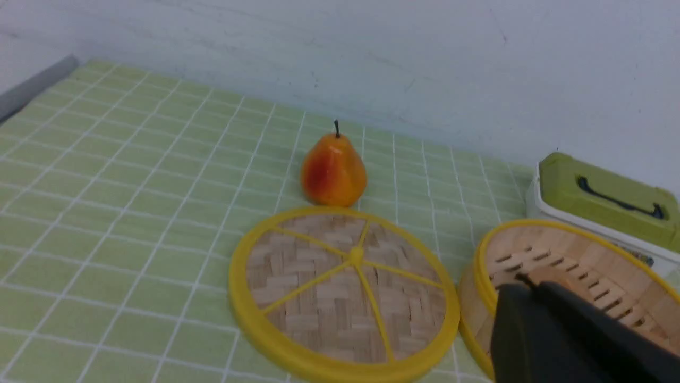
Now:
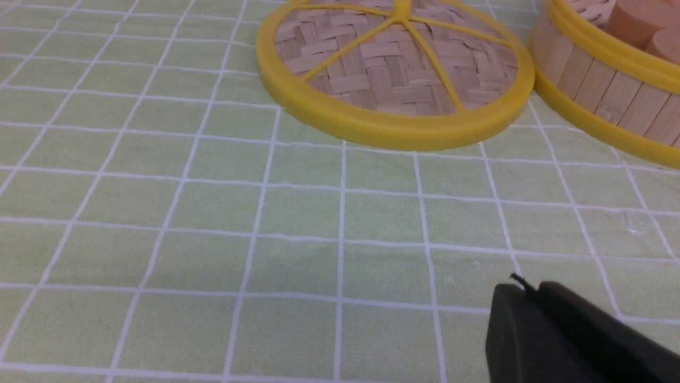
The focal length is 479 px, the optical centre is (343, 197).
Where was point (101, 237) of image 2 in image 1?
out of view
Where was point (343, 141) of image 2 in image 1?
[287, 375]
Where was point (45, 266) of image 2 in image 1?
out of view
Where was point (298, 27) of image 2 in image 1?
[269, 255]
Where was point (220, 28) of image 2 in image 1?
[202, 235]
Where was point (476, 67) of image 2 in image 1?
[409, 315]
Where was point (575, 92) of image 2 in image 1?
[487, 349]
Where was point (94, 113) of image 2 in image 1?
[76, 325]
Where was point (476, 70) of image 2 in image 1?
[409, 317]
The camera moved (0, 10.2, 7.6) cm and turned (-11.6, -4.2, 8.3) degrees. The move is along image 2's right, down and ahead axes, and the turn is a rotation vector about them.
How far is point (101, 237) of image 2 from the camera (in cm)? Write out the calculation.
Same point in image 1: out of view, so can't triangulate
Estimated depth ≈ 24.9 cm
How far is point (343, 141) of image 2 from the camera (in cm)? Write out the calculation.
Same point in image 1: (287, 375)
Lens distortion: small
Corrected for the turn = (287, 375) rotated by (11.6, 4.2, -8.3) degrees = (342, 274)
Shift in y = 274 − 141 = 133 px
Pixels from centre = 274 − 197 = 77 px
Depth = (focal length × move down − pixels from centre × move ahead) ÷ shift = (479 × 10.2 − 77 × 7.6) ÷ 133 = (4885.8 − 585.2) ÷ 133 = 4300.6 ÷ 133 = 32.3 cm
